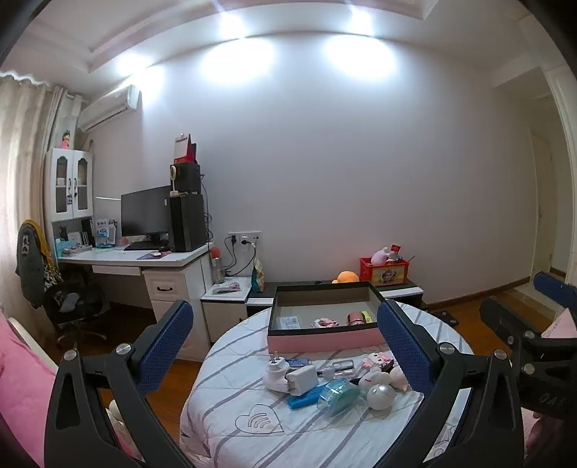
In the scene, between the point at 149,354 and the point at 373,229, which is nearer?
the point at 149,354

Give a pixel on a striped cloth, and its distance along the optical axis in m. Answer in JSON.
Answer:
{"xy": [252, 425], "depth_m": 0.223}

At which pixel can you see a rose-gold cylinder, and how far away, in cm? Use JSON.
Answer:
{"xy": [355, 319], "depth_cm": 43.8}

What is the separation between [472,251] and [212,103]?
264.0cm

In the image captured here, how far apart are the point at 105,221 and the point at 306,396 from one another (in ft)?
7.418

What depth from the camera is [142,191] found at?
56.76 inches

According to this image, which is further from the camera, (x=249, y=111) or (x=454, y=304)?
(x=454, y=304)

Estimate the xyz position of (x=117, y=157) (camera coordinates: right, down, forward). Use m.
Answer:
(-1.563, -0.751, 1.571)

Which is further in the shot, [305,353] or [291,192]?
[291,192]

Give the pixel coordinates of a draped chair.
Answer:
(54, 288)

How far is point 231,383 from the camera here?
31.1cm

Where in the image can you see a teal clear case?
(337, 396)

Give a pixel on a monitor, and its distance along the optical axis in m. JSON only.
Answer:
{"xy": [146, 216], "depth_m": 1.457}

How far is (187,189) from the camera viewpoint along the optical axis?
1308 mm

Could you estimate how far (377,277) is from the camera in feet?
4.544

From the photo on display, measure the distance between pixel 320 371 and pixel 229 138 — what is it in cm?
158.9

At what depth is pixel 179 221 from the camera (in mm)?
1271

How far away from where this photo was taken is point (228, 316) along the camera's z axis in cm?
129.4

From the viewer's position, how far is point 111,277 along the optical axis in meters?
1.786

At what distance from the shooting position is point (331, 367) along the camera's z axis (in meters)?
0.325

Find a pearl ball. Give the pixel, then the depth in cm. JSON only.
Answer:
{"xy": [381, 396], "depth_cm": 22.6}

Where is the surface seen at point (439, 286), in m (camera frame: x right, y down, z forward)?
(1.392, 0.446, 1.591)

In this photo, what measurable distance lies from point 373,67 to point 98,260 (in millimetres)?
2596
